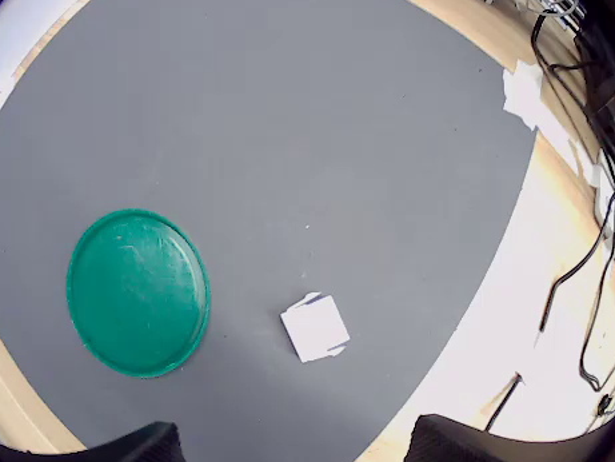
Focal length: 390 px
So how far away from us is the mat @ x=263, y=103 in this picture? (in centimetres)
19.2 cm
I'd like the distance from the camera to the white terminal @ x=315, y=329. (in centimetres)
16.4 cm
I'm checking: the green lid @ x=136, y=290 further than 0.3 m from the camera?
no
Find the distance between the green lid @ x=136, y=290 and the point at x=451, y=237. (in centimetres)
16.2 cm
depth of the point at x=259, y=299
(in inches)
6.9 in
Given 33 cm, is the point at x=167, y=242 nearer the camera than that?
yes
